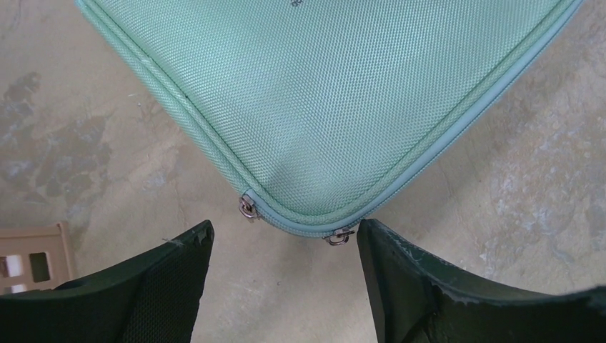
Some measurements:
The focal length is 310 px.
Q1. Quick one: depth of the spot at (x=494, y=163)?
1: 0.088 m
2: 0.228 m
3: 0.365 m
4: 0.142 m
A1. 2

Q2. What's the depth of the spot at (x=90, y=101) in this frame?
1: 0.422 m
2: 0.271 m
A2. 2

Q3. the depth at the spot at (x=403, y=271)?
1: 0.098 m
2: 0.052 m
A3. 1

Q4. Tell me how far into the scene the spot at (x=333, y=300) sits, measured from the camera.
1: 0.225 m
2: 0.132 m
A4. 1

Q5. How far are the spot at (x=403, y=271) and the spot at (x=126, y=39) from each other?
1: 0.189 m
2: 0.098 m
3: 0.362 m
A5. 1

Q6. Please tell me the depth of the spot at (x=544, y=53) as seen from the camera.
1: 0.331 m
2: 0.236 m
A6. 2

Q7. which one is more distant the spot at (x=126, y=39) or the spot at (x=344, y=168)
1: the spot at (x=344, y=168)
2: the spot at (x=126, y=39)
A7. 2

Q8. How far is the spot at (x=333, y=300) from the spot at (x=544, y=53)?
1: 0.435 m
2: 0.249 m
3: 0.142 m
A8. 2

